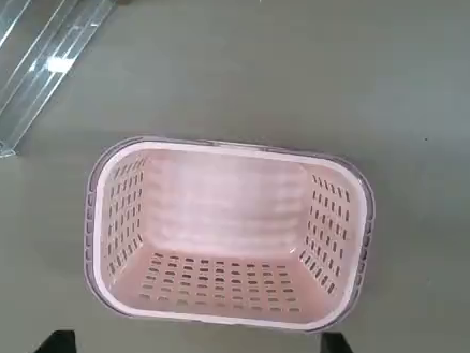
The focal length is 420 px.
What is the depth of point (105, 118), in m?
0.581
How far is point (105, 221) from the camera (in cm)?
44.8
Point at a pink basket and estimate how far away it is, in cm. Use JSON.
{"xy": [207, 232], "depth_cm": 61.3}
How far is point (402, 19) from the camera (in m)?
0.559
